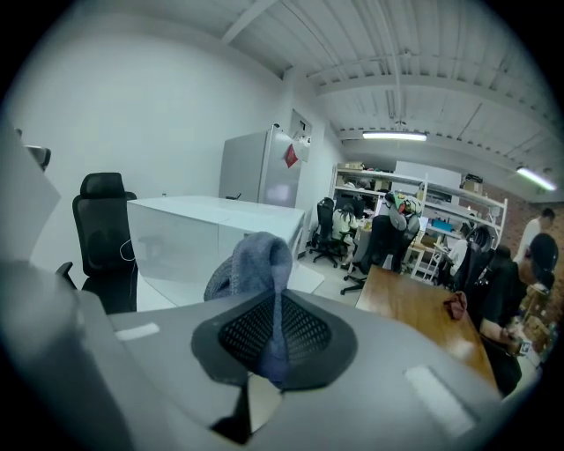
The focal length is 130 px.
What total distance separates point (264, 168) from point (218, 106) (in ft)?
2.990

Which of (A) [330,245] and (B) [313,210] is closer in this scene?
(A) [330,245]

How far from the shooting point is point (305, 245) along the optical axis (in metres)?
2.362

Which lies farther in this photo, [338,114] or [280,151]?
[338,114]

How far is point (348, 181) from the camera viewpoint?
298.5cm

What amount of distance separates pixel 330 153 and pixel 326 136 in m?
0.416

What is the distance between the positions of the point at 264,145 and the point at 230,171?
38.9 centimetres

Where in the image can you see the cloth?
(256, 260)

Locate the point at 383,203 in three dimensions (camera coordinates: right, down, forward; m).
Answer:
(0.998, -0.200, 1.101)

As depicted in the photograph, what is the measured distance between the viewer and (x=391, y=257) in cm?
107.5

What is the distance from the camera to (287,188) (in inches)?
43.21

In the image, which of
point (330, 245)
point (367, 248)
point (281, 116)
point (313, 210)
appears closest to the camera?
point (367, 248)

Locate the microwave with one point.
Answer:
[190,232]

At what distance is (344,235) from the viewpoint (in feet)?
6.598

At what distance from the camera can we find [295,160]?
104.0 cm

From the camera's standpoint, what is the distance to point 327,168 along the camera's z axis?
265.9 cm

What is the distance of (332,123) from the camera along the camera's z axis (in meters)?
2.474

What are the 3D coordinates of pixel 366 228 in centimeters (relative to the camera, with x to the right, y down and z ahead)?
(133.7, 8.1, 188.7)

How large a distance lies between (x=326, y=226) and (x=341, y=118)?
237.1 centimetres
